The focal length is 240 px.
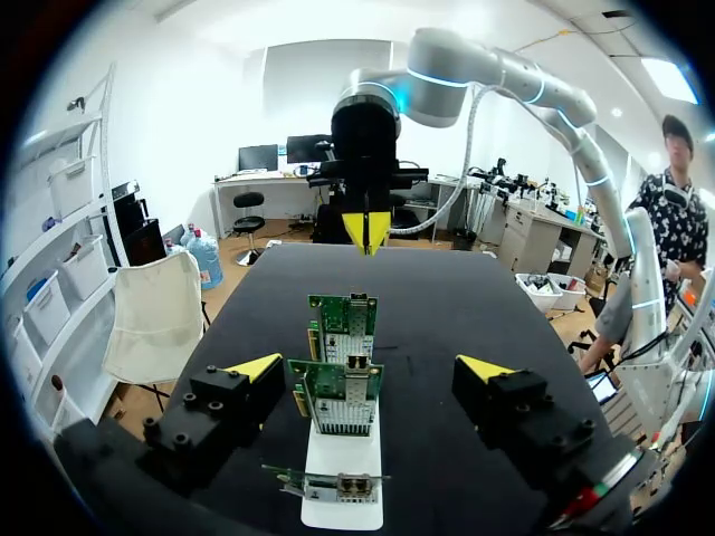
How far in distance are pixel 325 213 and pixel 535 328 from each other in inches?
82.50

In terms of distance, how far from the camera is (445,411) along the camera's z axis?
0.256m

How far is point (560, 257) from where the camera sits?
1665 mm

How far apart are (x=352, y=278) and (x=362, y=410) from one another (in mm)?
364

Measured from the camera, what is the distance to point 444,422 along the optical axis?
24.1 centimetres

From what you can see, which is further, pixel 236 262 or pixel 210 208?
pixel 210 208

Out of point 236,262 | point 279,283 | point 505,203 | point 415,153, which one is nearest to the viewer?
point 279,283

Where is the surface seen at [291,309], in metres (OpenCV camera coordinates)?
(-0.142, 0.068, 0.416)

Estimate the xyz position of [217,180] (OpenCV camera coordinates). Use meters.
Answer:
(-1.753, -1.080, 2.172)

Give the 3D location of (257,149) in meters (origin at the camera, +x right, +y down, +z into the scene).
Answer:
(-1.461, -1.642, 2.550)

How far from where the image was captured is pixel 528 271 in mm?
1712

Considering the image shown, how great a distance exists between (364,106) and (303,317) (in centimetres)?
34.0

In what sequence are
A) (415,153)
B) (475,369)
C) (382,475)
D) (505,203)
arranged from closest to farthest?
(475,369) → (382,475) → (505,203) → (415,153)

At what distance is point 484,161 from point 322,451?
3.206 meters

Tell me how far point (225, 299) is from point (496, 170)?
2.755 meters

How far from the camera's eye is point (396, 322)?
1.329 ft

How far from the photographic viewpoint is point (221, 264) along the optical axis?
202.9 centimetres

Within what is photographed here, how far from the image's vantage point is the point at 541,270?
170.2cm

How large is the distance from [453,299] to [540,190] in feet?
9.326

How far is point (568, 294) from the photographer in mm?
1527

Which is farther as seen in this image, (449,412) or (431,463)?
(449,412)

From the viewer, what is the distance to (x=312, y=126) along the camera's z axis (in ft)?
8.129

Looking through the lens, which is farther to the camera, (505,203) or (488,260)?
(505,203)
